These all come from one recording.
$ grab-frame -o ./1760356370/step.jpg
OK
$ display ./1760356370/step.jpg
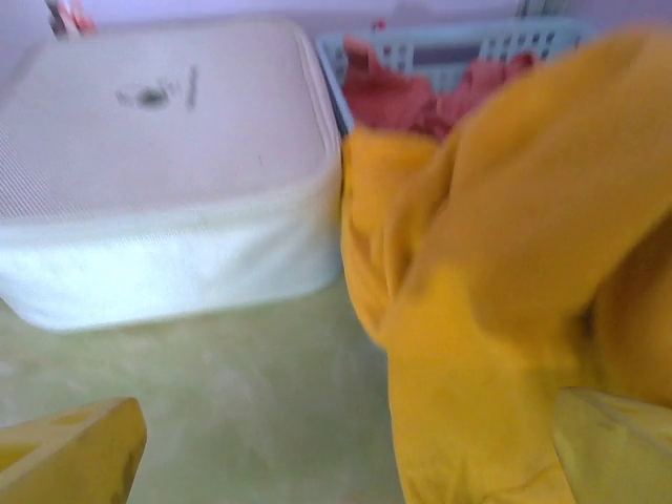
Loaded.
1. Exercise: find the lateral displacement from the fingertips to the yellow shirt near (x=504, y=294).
Roughly 4 cm right.
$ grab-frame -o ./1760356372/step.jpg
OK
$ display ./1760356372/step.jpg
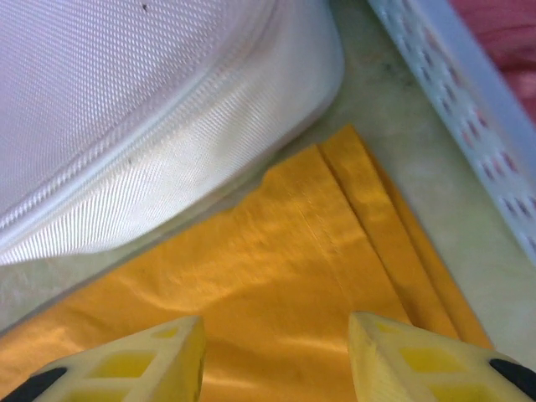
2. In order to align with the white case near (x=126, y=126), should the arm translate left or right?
Going by the photo, left.
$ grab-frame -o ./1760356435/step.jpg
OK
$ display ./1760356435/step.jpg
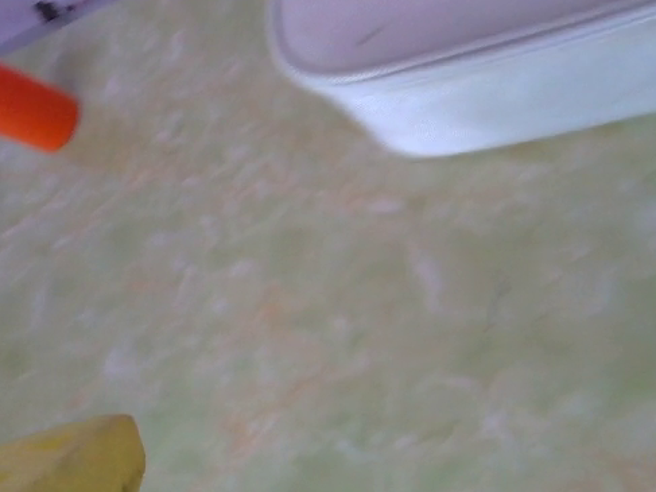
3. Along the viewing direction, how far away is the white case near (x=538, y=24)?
18 cm.
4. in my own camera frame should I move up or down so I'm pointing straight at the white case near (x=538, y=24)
Shift up, then it points at the white case near (x=538, y=24).
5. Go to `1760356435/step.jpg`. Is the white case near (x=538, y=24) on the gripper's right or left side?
Right, judging by the image.
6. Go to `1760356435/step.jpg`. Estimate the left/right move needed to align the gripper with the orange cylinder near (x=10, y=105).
Should be 28 cm left.
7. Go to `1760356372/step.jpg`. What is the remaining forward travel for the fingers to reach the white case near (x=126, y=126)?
3 cm or so.
